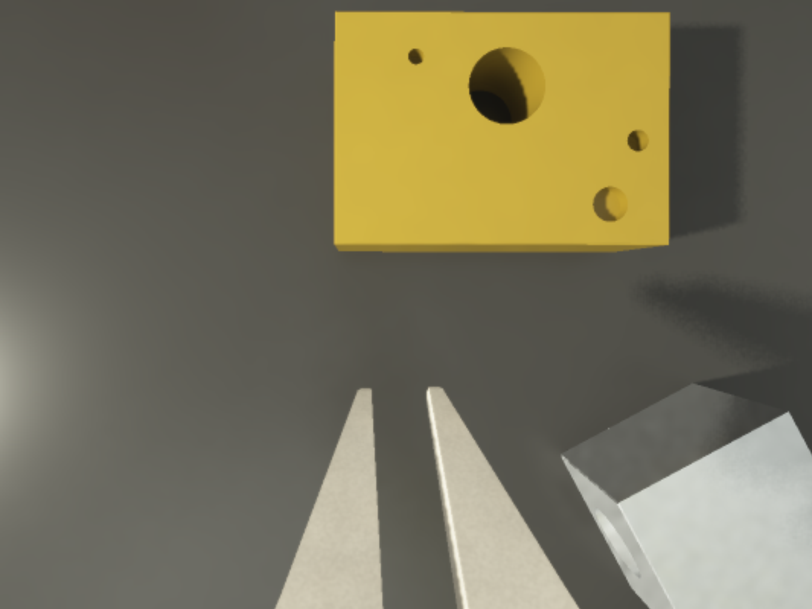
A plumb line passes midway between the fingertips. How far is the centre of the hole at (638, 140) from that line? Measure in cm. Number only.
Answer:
11.1
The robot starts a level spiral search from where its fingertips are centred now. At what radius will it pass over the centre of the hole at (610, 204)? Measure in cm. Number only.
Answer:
9.1
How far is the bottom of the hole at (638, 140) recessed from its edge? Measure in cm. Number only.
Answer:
0.8
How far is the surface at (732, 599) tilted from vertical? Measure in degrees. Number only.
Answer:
90
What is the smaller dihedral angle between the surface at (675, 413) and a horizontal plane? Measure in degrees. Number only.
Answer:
90
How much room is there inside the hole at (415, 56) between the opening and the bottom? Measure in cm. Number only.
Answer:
0.7
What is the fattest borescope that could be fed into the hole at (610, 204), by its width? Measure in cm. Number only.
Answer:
1.2
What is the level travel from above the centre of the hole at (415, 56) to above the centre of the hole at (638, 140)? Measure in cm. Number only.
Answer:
7.9
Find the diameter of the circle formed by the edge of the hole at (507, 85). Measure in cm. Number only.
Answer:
2.5
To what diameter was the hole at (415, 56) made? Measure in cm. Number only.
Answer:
0.5
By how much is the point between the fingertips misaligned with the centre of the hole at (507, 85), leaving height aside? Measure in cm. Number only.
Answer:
10.0
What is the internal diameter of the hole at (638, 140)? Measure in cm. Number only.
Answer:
0.7
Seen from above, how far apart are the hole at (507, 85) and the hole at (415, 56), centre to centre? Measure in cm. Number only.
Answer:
3.2
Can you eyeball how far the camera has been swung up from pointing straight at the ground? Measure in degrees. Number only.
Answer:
5
